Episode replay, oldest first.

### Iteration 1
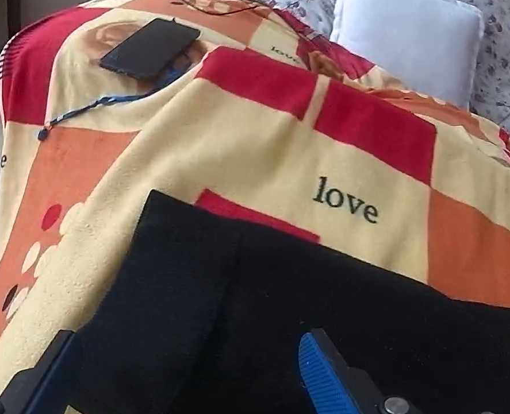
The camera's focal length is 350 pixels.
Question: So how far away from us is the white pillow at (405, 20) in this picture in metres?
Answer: 0.682

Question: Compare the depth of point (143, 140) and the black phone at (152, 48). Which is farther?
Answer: black phone at (152, 48)


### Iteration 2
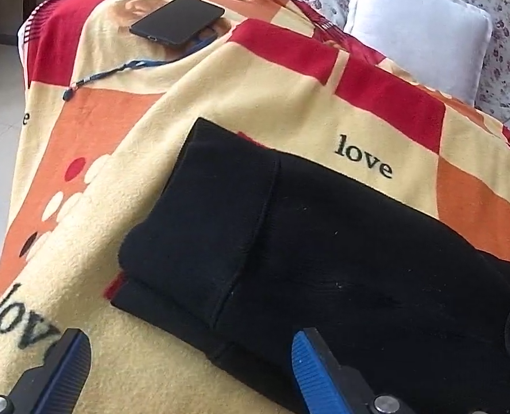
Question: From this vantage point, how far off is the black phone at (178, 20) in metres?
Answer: 0.428

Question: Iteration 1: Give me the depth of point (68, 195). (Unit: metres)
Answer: 0.353


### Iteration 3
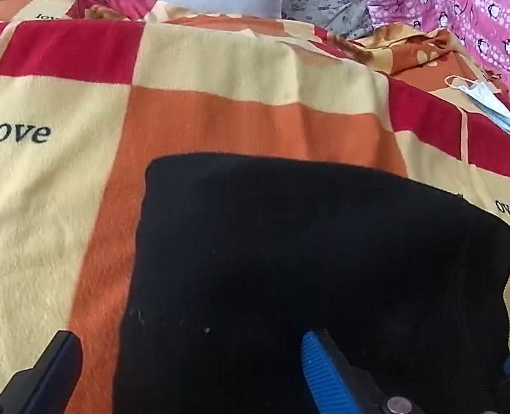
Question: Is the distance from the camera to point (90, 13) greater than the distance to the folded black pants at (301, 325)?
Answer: yes

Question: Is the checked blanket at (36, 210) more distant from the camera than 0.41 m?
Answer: no

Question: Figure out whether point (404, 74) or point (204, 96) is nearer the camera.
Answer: point (204, 96)

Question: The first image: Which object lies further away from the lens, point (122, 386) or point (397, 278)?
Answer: point (397, 278)


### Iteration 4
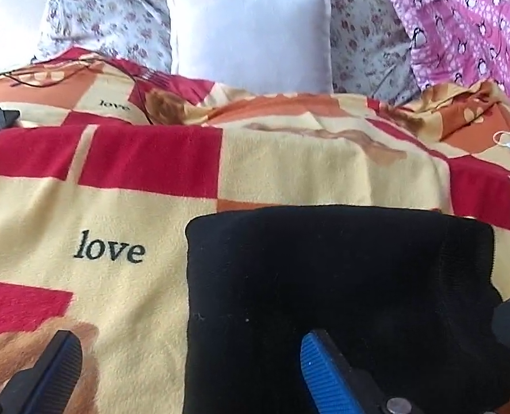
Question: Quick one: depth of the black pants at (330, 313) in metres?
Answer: 0.174

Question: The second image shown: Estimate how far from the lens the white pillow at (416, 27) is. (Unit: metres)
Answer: 0.701

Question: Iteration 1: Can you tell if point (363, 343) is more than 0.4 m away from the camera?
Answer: no

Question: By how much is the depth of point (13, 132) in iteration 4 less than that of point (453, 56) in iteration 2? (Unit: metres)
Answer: 0.415

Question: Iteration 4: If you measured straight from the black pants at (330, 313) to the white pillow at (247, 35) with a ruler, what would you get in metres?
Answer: 0.706

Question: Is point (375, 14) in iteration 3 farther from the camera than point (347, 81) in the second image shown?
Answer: yes

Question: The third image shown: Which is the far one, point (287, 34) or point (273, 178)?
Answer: point (287, 34)

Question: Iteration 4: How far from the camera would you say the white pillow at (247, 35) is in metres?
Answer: 0.727

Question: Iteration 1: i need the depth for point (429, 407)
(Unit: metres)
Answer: 0.147

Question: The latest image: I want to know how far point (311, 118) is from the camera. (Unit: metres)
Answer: 0.530

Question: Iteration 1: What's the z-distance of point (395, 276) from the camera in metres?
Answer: 0.193

